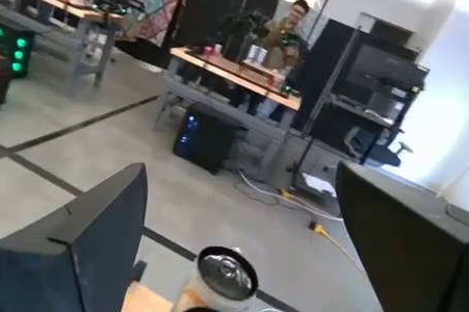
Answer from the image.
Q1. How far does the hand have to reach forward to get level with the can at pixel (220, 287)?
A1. 11 cm

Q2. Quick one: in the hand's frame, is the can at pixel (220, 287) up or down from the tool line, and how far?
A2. down: 16 cm

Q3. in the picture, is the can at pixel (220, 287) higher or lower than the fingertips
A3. lower

